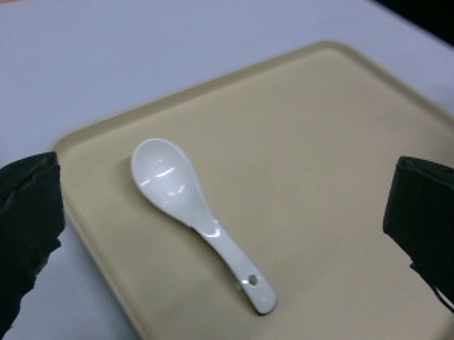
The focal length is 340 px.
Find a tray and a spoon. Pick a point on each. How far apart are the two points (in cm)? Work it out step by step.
Tray: pixel (294, 130), depth ≈ 31.0 cm
Spoon: pixel (166, 182), depth ≈ 23.3 cm
Gap in the image plane ≈ 12.0 cm
Depth gap = 31.0 − 23.3 = 7.7 cm
Distance = √(gap in the image plane² + depth gap²) = √(12.0² + 7.7²) = 14.3 cm
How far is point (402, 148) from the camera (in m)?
0.320
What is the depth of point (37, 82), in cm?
29.4
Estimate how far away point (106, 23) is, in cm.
37.1
